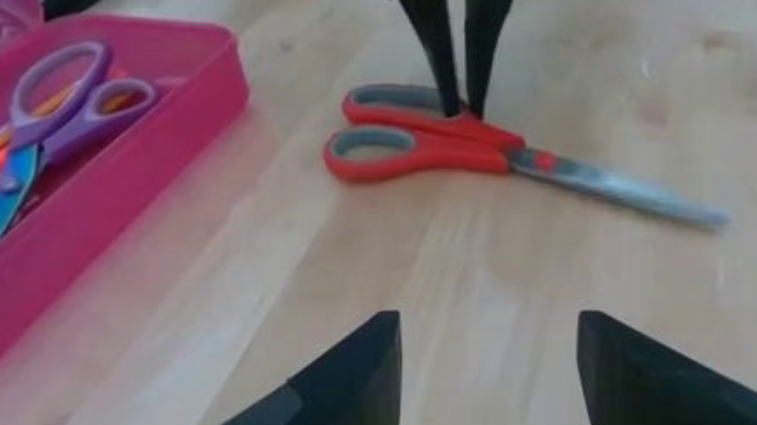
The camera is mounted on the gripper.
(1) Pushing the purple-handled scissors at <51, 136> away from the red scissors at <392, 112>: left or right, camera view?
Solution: left
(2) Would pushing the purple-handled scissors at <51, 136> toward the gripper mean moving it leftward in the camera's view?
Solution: no
